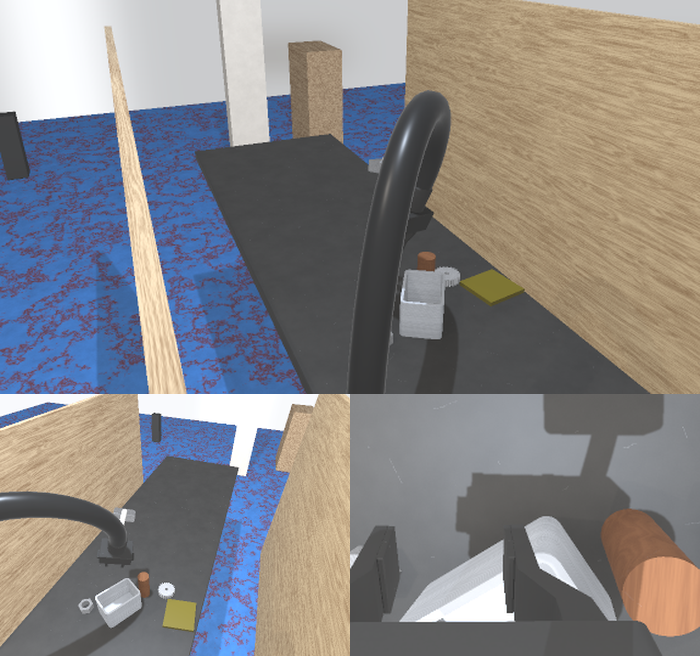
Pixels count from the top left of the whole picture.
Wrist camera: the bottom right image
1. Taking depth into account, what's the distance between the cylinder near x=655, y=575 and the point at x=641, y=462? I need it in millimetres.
about 97 mm
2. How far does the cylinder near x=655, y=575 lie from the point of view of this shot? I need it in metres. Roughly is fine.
about 0.18 m
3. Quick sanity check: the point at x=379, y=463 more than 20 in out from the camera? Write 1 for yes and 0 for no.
0
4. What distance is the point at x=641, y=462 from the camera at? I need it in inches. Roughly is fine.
about 10 in
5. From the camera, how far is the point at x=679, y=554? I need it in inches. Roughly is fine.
about 7 in
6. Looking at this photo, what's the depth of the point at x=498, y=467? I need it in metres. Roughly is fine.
about 0.26 m
